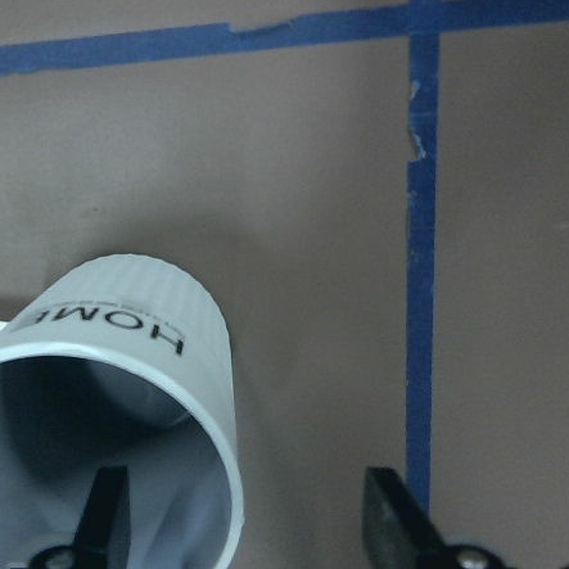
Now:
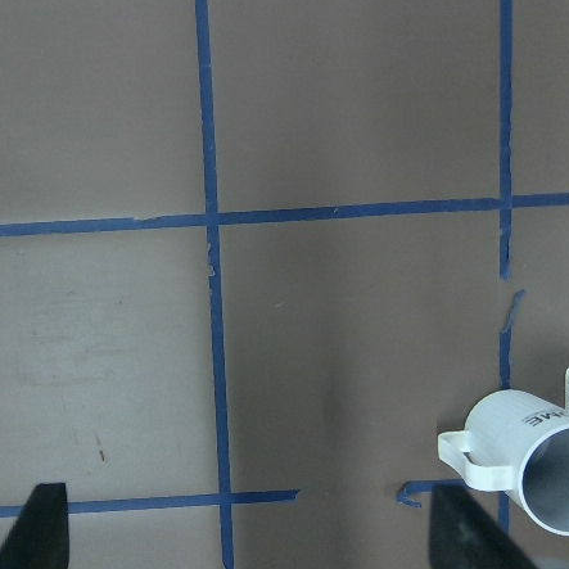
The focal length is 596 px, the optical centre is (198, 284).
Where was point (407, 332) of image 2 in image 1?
out of view
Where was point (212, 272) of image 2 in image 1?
[419, 153]
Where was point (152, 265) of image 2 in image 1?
[273, 139]
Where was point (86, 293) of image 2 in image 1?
[126, 209]
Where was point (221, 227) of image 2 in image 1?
[445, 39]
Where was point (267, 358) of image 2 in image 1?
[526, 343]
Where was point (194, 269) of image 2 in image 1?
[373, 145]
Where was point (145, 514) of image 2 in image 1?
out of view
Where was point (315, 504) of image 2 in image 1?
out of view
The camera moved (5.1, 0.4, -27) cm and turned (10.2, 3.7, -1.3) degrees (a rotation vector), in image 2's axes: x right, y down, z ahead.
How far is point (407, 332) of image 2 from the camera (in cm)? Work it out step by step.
Match in image 1: out of view, so can't triangulate
Estimated depth: about 49.5 cm
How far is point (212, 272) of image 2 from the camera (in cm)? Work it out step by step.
Match in image 1: (419, 153)
Lens distortion: small
With the camera's turn undone = (419, 153) rotated by (-10.2, -3.7, 1.3) degrees = (373, 267)
Shift in x = 373 - 212 = 161 px
Pixels from centre = 373 - 198 = 175 px
Depth = (focal length * move right - pixels from centre * move ahead) / shift = (596 * 5.1 - 175 * (-27)) / 161 = (3039.6 - (-4725)) / 161 = 7764.6 / 161 = 48.2 cm
